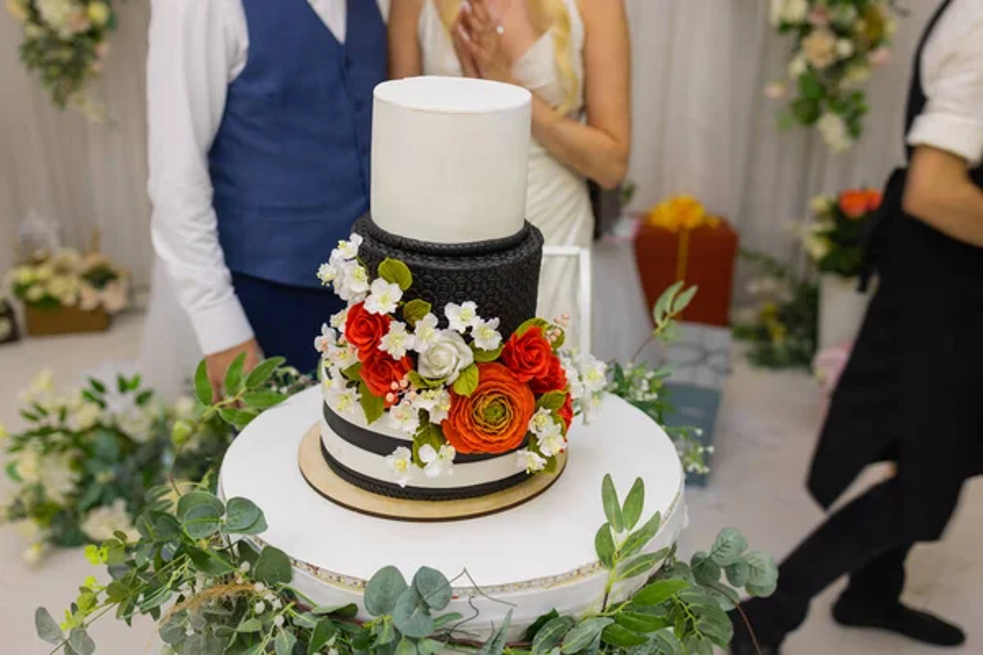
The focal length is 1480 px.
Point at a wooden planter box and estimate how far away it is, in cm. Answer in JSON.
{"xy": [64, 321], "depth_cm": 435.7}
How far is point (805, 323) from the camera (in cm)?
436.9
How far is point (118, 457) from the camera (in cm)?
315.5
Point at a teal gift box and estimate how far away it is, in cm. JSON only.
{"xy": [697, 383], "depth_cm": 352.2}
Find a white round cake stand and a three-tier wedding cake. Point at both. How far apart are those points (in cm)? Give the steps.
White round cake stand: pixel (462, 549), depth ~ 176.2 cm
Three-tier wedding cake: pixel (446, 313), depth ~ 175.1 cm
Gap in the image plane ~ 28.2 cm
Depth gap = 176.2 - 175.1 = 1.1 cm
Distance = sqrt(gap in the image plane**2 + depth gap**2) = sqrt(28.2**2 + 1.1**2) = 28.2 cm
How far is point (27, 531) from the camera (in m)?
3.098
